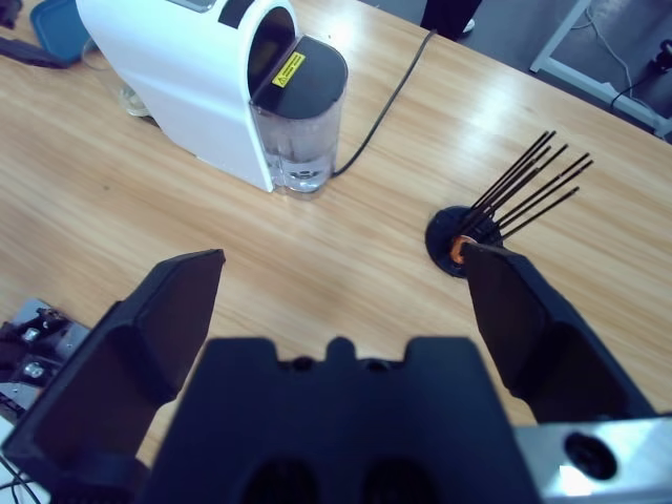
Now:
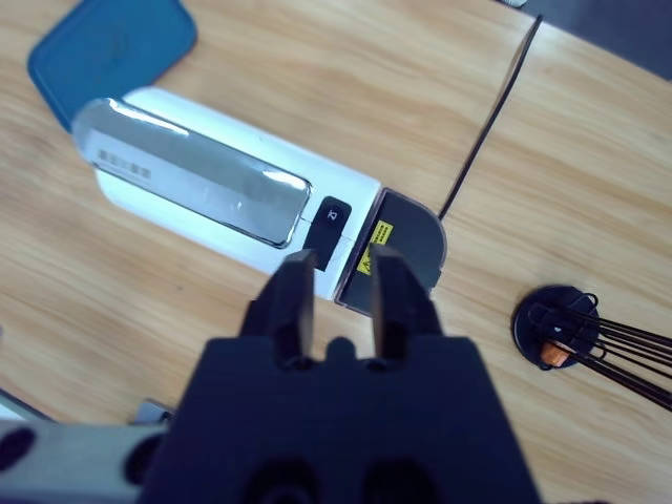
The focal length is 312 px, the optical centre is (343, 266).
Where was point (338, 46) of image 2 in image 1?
hidden
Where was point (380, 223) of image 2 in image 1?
[295, 53]
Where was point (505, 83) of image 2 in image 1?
[410, 65]
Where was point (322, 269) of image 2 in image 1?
[236, 29]
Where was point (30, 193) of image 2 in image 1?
out of view
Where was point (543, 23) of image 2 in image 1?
[435, 34]
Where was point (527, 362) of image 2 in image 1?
[441, 272]
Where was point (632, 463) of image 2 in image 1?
hidden
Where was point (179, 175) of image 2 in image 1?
out of view
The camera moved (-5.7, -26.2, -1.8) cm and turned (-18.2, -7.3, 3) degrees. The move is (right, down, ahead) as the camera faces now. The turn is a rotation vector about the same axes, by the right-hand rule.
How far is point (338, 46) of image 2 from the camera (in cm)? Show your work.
Same point in image 1: hidden, so can't triangulate
Estimated depth ≈ 41.2 cm
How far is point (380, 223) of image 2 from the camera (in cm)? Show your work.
Same point in image 1: (295, 53)
Lens distortion: small
Corrected for the turn = (295, 53) rotated by (18.2, 7.3, -3) degrees = (308, -131)
Disparity in y = -131 - 223 = -354 px
Pixels from centre = -131 - 266 = -397 px
Depth = (focal length · move down - pixels from centre · move ahead) / disparity = (312 · (-26.2) - (-397) · (-1.8)) / (-354) = (-8174.4 - 714.6) / (-354) = -8889 / (-354) = 25.1 cm
